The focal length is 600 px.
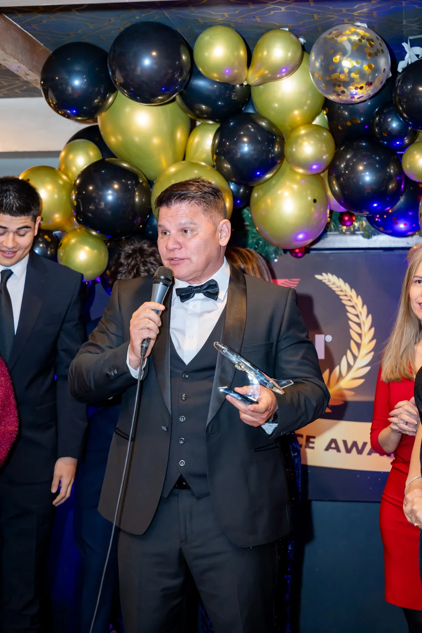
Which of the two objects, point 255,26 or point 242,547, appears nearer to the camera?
point 242,547

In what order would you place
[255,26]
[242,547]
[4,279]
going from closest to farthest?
[242,547], [4,279], [255,26]

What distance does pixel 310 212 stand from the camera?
269cm

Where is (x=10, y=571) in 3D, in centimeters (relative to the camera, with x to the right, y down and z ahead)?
(-79, 100, 237)

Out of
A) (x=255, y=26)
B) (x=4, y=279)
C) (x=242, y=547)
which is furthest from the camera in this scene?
(x=255, y=26)

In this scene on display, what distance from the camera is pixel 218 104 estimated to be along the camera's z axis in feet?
8.86

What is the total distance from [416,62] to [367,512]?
7.35 ft

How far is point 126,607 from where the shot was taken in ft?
5.92

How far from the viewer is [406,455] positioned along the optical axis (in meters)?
2.18

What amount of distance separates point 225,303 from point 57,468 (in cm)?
103

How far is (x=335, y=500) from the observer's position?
320cm

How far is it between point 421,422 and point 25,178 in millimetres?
2174

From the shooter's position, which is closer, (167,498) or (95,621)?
(167,498)

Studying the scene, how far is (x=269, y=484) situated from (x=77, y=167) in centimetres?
189

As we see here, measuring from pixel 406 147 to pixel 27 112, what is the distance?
7.34ft

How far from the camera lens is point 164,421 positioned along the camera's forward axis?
1.77 metres

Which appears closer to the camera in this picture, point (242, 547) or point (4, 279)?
point (242, 547)

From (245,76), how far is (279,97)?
0.17 metres

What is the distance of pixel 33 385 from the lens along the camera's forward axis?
7.73 ft

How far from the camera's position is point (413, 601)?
6.70 feet

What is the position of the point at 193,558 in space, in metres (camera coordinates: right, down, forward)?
(-0.05, 0.70, 1.74)

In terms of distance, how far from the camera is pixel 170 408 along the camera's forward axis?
5.74 ft

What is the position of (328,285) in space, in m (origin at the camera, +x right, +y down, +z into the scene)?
(0.63, -0.17, 3.23)
